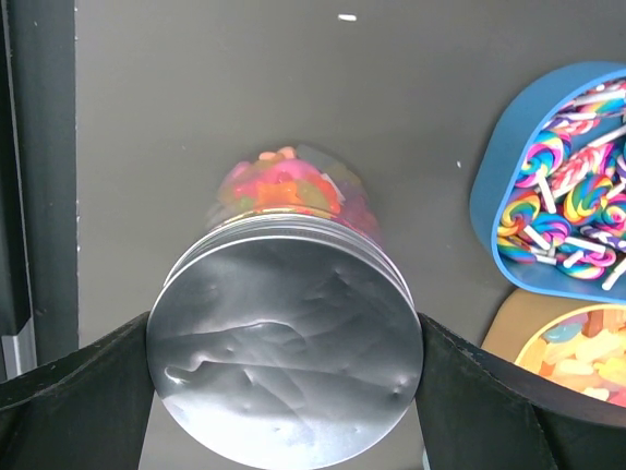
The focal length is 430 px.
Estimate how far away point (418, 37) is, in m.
0.191
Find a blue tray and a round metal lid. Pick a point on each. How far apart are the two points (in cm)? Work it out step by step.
Blue tray: at (550, 93), depth ≈ 17.4 cm
Round metal lid: at (286, 346), depth ≈ 12.1 cm
Difference across the image ≈ 14.2 cm
Depth difference = 17.4 − 12.1 = 5.3 cm
Straight-line distance = √(difference across the image² + depth difference²) = √(14.2² + 5.3²) = 15.2 cm
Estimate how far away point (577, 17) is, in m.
0.186
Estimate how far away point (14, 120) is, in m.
0.219
